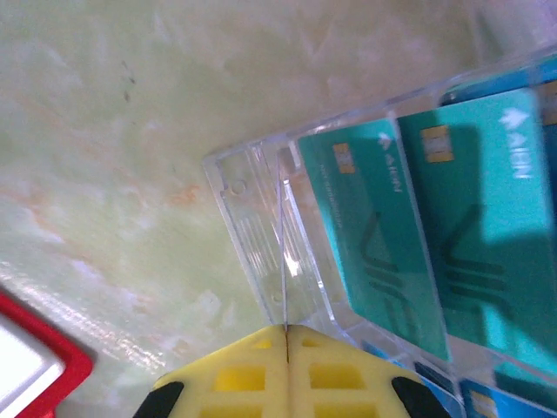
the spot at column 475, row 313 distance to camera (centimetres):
11.6
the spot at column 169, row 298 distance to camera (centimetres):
16.7
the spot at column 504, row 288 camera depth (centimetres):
10.4
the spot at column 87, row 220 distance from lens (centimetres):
15.3
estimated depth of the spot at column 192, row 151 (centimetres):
15.7
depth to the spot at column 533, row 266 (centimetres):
9.4
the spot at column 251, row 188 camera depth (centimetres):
16.6
